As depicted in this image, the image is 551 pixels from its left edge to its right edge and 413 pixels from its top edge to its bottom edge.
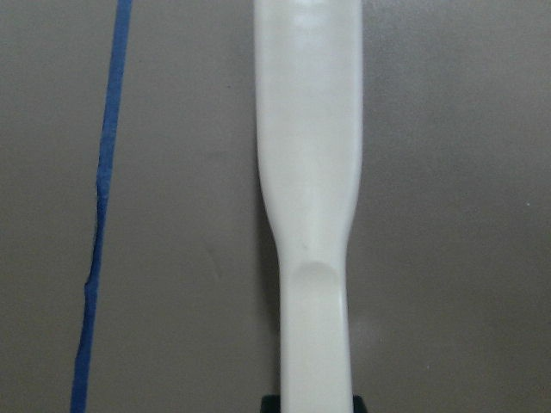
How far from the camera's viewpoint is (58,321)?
249 millimetres

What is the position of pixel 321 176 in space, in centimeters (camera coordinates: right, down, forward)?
(2.0, -1.2, 17.3)

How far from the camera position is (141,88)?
0.25 metres

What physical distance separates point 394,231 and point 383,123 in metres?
0.06

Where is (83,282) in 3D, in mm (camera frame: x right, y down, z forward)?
(-120, 48, 248)

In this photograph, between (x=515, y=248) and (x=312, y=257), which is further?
(x=515, y=248)

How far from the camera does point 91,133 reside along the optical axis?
25.2 centimetres

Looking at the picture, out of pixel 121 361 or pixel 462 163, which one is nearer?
pixel 462 163

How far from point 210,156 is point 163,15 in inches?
3.72

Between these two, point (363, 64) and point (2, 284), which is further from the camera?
point (2, 284)

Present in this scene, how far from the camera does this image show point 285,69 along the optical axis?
180mm

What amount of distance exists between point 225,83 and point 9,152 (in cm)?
15.0

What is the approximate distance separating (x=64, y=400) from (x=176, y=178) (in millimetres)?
155

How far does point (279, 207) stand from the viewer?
0.17 metres

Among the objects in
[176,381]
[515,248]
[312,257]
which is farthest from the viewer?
[176,381]

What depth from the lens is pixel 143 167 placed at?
0.25 m

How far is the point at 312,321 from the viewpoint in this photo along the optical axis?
0.16m

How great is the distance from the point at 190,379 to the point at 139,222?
0.10m

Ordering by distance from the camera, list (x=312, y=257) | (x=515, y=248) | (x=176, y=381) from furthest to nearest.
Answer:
(x=176, y=381)
(x=515, y=248)
(x=312, y=257)

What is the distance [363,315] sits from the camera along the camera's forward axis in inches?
8.84

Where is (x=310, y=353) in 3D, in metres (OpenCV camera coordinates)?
(0.013, 0.058, 0.155)

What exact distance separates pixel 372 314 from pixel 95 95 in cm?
21.6

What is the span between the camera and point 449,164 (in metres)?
0.22
